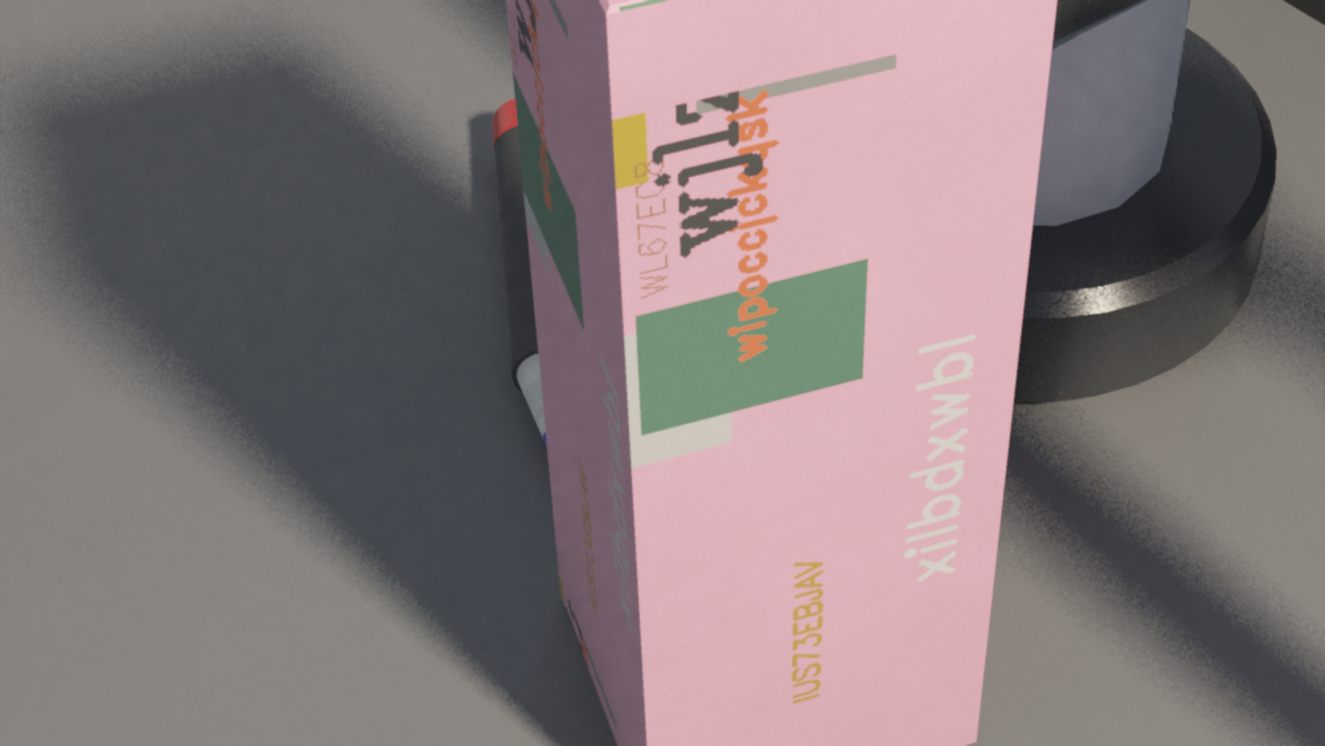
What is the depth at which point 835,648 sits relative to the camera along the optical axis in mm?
463

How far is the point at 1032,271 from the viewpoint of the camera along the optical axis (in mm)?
546

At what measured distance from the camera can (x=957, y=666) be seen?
480mm

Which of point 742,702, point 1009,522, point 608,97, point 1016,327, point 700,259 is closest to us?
point 608,97

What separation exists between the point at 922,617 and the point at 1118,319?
11.2 cm

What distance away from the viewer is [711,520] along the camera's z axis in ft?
1.394

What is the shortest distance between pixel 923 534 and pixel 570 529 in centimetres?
8.0

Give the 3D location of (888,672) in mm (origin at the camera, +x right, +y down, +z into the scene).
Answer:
(43, 57, 474)

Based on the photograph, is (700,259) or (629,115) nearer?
(629,115)

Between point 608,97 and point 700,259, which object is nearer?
point 608,97

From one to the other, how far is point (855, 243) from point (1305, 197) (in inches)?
10.18

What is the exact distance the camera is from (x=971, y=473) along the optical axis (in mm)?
439

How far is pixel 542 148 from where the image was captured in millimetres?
416

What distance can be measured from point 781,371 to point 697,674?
7.7cm

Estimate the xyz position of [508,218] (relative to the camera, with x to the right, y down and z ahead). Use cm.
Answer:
(-3.7, -3.7, 59.3)

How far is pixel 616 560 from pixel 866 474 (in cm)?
5.0

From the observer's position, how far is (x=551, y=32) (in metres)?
0.383

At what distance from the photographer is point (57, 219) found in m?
0.619

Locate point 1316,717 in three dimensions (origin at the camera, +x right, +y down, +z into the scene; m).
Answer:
(0.133, 0.070, 0.504)

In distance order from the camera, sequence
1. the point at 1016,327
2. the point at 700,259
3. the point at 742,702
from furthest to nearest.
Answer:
the point at 742,702 → the point at 1016,327 → the point at 700,259

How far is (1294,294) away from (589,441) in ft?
0.721

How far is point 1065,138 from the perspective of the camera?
1.763 feet

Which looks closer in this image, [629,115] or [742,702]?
[629,115]
